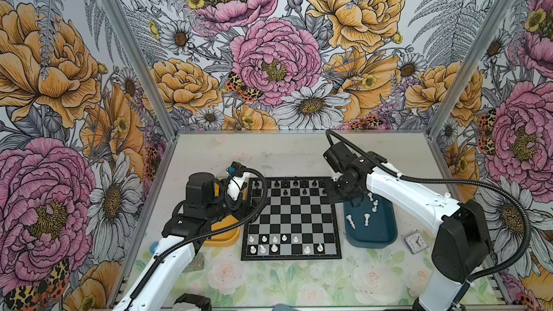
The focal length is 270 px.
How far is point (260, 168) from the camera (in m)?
1.108
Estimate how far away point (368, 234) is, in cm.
93.6
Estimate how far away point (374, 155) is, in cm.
63.4
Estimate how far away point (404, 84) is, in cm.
109.8
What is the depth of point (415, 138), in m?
1.229
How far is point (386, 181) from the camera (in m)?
0.571
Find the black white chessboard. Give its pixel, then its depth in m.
(298, 221), 0.940 m
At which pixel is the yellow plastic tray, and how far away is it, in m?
(227, 239), 0.855 m
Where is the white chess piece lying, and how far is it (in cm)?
(348, 216), 95.3 cm
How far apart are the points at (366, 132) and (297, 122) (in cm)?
33.5
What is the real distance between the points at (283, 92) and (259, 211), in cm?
55.8
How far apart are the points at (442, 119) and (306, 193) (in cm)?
70.1
